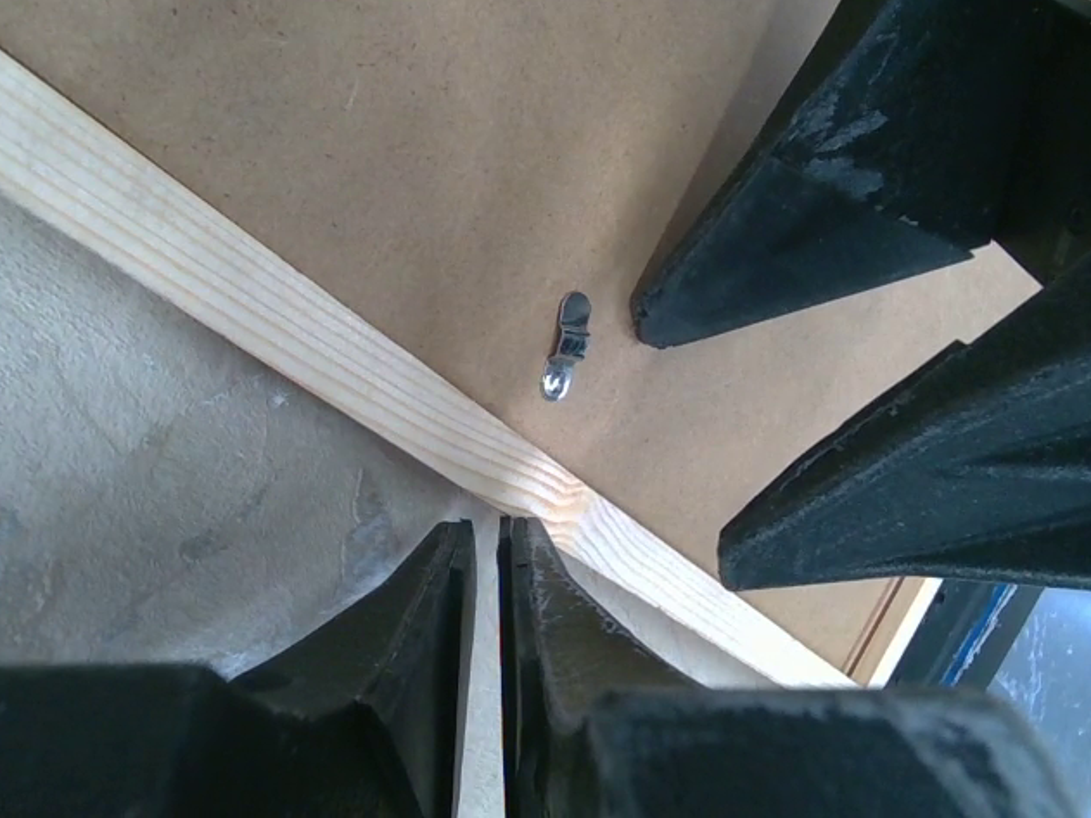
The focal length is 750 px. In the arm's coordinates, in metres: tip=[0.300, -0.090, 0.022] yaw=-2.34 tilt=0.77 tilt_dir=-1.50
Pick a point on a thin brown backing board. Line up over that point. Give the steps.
Thin brown backing board: at (469, 142)
Where the gripper would land: (453, 509)
Offset right in the image ≈ 0.000 m
Offset up in the image ≈ 0.074 m
Image right, in the arm's axes = (cos(yaw), sin(yaw)) = (cos(-2.34), sin(-2.34)) = (-0.696, -0.718)
Image up, in the arm's axes = (-sin(yaw), cos(yaw)) = (0.718, -0.696)
Move = offset right · image right + offset up · image up = 0.000 · (-0.696, -0.718) + 0.074 · (0.718, -0.696) = (0.053, -0.052) m
Target = tip + move = (0.300, -0.090) + (0.053, -0.052) = (0.353, -0.142) m
Length of the move = √(0.053² + (-0.052)²) = 0.074 m
Lined up already (within 0.02 m)? 0.074 ≥ 0.02, so no
